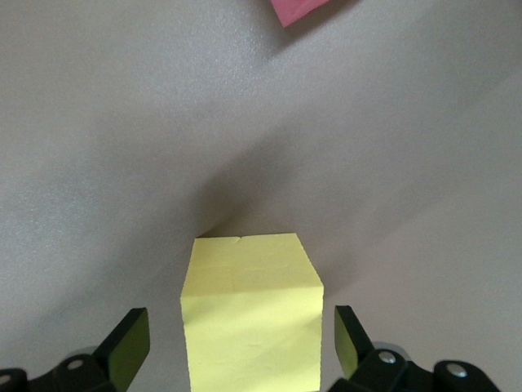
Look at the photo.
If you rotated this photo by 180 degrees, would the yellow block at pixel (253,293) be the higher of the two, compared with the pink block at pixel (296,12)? yes
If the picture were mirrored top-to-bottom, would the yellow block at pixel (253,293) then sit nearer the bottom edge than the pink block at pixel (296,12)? no
